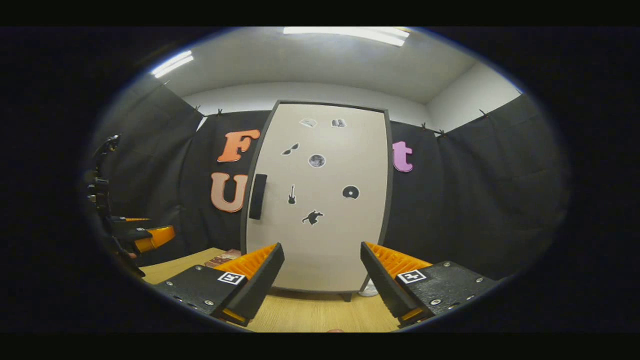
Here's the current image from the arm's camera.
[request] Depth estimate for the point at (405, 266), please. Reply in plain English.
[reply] The distance between the lens and the point at (405, 266) is 8.7 cm.
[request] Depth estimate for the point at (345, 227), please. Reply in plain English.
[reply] The distance between the lens and the point at (345, 227) is 39.8 cm.
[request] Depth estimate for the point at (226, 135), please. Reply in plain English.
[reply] The distance between the lens and the point at (226, 135) is 98.3 cm.
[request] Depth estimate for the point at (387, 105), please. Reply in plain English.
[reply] The distance between the lens and the point at (387, 105) is 184.5 cm.
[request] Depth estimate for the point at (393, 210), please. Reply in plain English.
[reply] The distance between the lens and the point at (393, 210) is 100.0 cm.
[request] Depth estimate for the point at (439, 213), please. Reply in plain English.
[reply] The distance between the lens and the point at (439, 213) is 94.0 cm.
